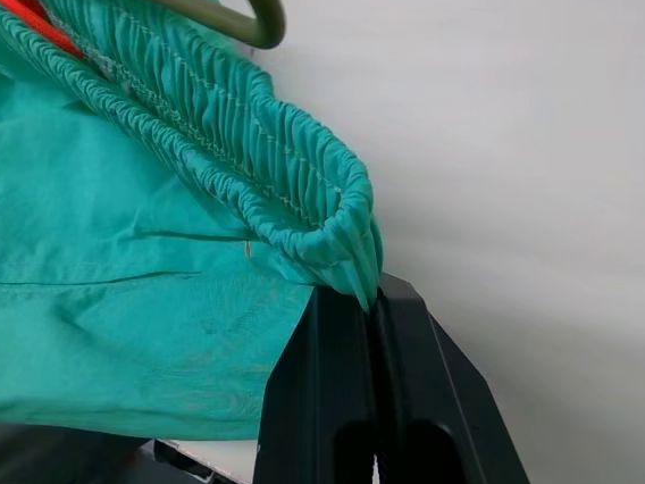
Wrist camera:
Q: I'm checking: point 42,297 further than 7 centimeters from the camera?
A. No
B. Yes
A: B
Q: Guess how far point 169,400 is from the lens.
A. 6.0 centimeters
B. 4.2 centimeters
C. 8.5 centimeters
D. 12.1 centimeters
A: D
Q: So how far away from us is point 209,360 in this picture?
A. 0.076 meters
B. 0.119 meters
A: B
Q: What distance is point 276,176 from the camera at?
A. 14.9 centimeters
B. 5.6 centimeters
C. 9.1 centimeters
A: C
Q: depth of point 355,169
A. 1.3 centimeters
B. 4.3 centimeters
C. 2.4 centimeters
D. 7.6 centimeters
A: D
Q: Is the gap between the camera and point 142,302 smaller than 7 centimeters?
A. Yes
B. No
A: B
